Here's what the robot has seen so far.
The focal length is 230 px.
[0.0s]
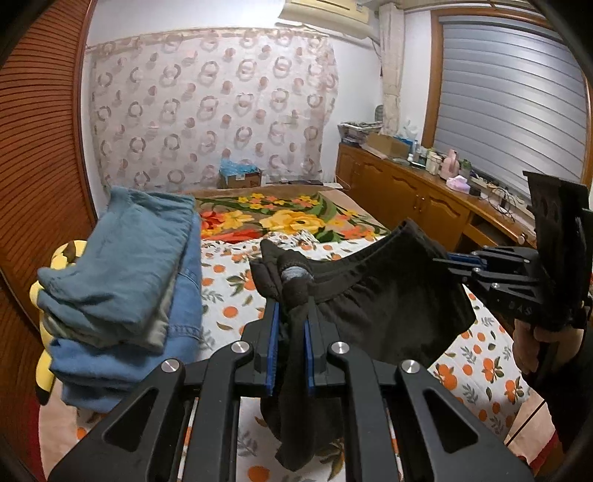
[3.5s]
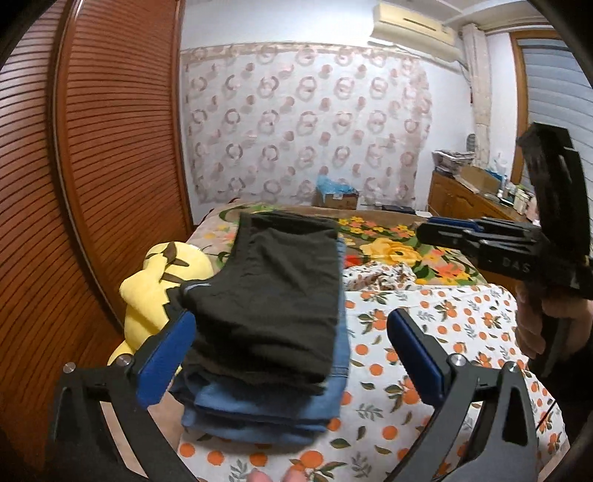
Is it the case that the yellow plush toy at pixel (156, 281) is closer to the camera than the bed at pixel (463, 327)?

No

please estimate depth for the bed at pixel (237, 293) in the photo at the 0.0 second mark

32.5 centimetres

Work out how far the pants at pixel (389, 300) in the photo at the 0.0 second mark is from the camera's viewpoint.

16.4 centimetres

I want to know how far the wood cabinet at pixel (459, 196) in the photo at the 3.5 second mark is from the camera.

150.5 centimetres

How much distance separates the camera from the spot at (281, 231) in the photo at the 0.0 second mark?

100.3 centimetres

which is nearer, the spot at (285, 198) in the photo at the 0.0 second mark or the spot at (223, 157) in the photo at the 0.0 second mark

The spot at (285, 198) in the photo at the 0.0 second mark

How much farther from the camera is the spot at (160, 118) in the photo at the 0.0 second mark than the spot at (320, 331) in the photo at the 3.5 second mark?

126.6 centimetres

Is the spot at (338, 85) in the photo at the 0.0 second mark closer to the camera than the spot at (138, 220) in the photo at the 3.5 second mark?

No

